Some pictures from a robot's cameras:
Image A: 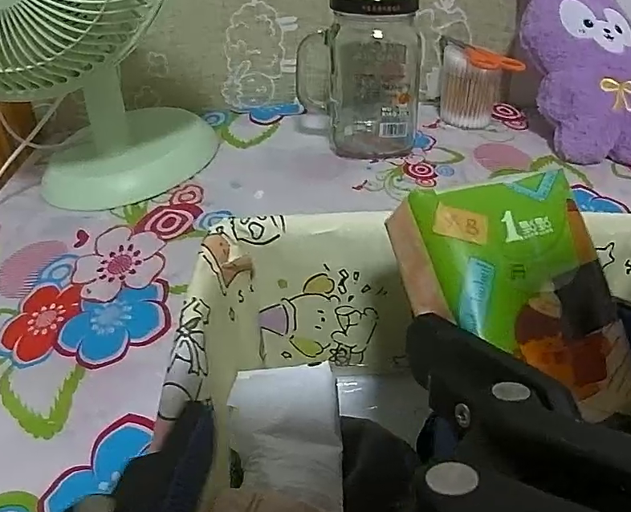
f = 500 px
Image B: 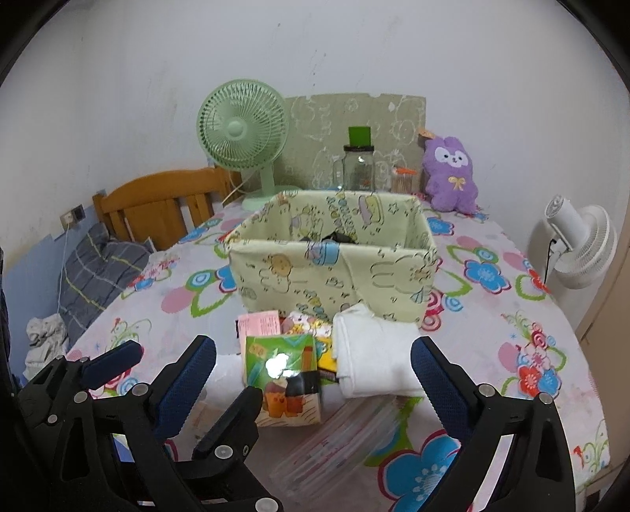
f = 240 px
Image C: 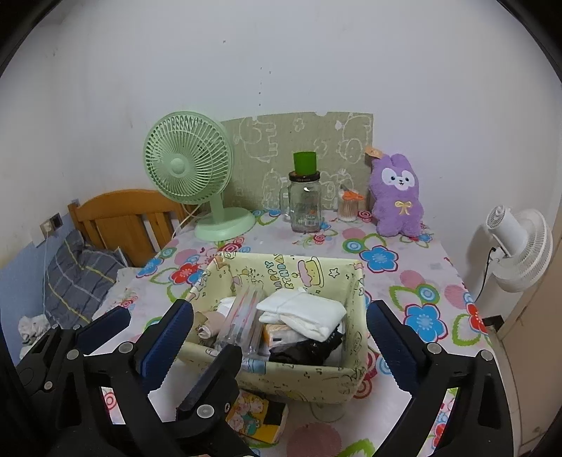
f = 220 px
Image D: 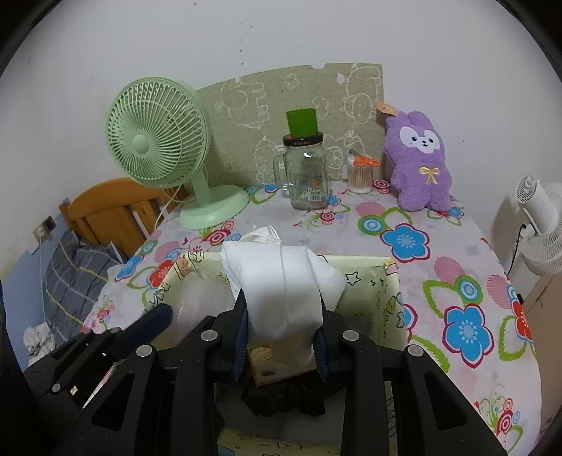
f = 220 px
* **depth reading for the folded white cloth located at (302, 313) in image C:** 21.1 centimetres.
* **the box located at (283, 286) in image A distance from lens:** 18.8 centimetres.
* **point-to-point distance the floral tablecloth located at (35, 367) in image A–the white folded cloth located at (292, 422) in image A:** 18.0 centimetres.
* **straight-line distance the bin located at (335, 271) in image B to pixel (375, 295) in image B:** 4.2 centimetres.
